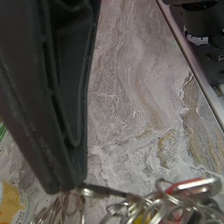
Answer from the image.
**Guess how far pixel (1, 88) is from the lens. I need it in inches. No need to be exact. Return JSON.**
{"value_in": 3}

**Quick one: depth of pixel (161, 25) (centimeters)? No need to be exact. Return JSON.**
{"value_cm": 48}

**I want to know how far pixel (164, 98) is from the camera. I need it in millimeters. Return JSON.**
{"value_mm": 389}

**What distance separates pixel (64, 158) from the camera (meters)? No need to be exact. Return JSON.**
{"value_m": 0.08}

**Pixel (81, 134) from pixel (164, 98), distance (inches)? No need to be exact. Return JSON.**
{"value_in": 12}

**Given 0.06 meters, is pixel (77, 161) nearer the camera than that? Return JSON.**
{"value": false}

